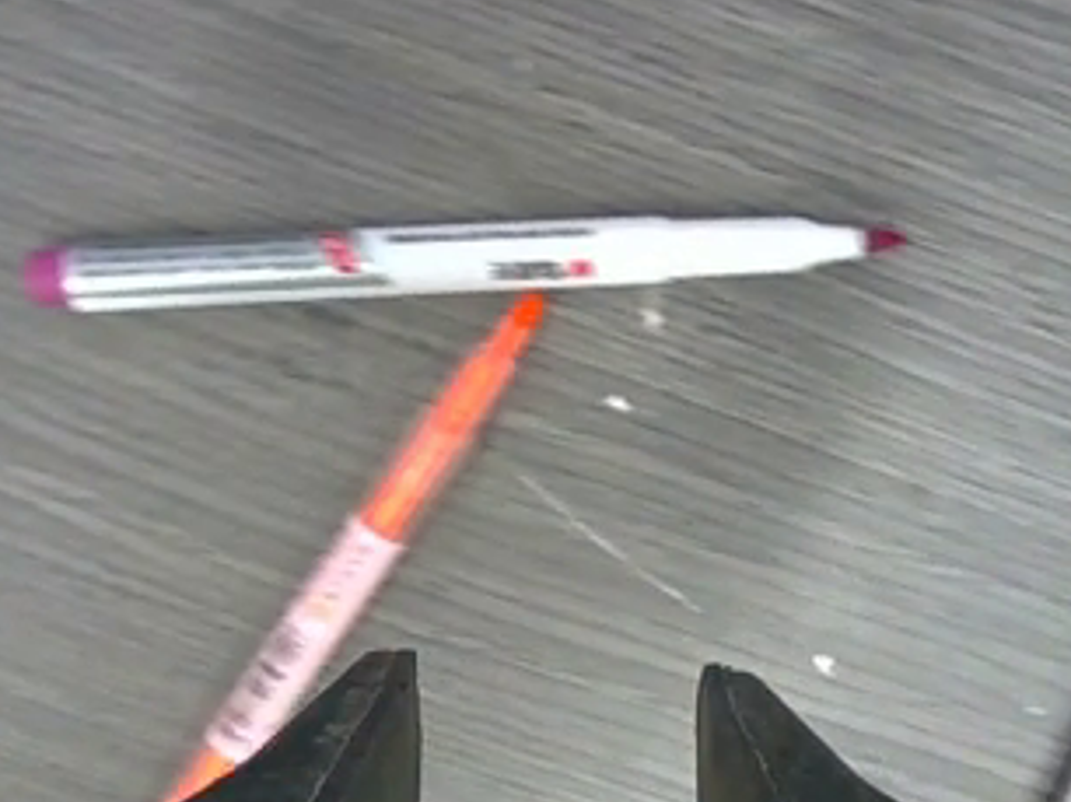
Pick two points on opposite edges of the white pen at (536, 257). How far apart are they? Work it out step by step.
True size ≈ 13.5 cm
Edge pixels: (26, 277), (900, 244)
Size in the image = √((900 - 26)² + (277 - 244)²) = 875 px
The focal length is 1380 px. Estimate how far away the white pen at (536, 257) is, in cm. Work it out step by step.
Distance = focal length × true size / size in the image = 1380 × 13.5 / 875 = 21.3 cm
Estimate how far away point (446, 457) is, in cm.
21.8
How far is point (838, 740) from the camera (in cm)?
23.3
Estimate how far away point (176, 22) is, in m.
0.209
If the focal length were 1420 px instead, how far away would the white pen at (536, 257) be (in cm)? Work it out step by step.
Distance = focal length × true size / size in the image = 1420 × 13.5 / 875 = 21.9 cm
